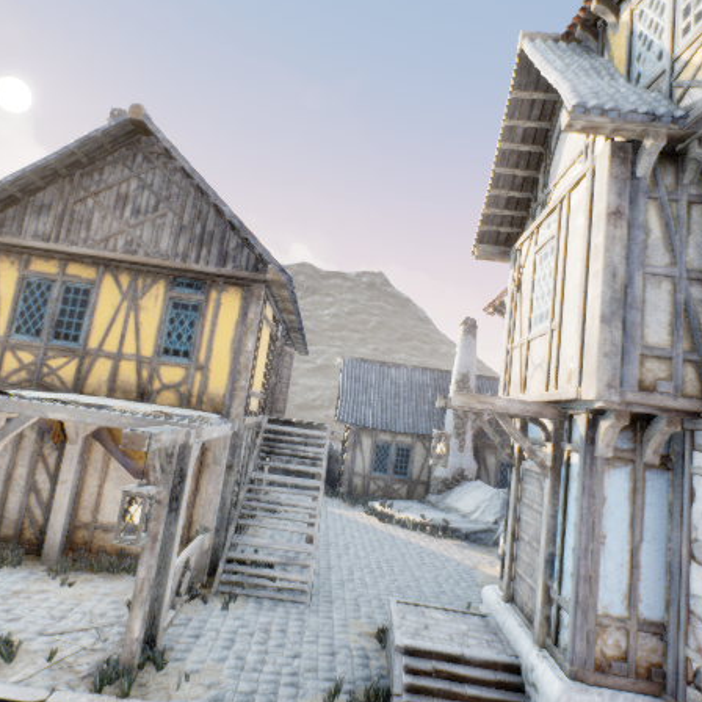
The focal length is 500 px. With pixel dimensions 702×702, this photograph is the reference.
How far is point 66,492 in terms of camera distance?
31.0 ft

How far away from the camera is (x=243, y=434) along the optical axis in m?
10.5

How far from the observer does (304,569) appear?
1121 centimetres

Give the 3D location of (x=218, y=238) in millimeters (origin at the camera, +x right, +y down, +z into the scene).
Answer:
(-2755, -2340, 10264)

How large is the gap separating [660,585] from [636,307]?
308 centimetres

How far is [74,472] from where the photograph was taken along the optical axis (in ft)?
31.2

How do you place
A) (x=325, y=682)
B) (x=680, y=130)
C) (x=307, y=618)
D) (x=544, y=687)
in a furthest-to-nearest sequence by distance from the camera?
1. (x=307, y=618)
2. (x=325, y=682)
3. (x=544, y=687)
4. (x=680, y=130)

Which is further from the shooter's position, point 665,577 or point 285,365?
point 285,365

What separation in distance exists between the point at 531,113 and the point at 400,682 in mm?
8886

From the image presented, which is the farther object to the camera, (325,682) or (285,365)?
(285,365)

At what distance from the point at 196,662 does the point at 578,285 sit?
690cm

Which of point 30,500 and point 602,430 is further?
point 30,500

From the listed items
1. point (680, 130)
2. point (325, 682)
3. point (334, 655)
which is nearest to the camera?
point (680, 130)

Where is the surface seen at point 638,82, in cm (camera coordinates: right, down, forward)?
(370, -348, 637)

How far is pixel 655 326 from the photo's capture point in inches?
215

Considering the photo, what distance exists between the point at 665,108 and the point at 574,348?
2756 millimetres

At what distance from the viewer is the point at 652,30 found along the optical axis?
619cm

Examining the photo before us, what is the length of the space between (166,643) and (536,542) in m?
5.32

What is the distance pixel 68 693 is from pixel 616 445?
6732mm

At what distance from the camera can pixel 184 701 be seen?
19.4 ft

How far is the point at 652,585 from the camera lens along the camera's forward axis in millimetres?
5700

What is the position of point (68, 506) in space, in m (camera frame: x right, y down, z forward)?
(-5.32, 2.90, 9.47)

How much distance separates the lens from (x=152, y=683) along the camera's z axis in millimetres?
6147
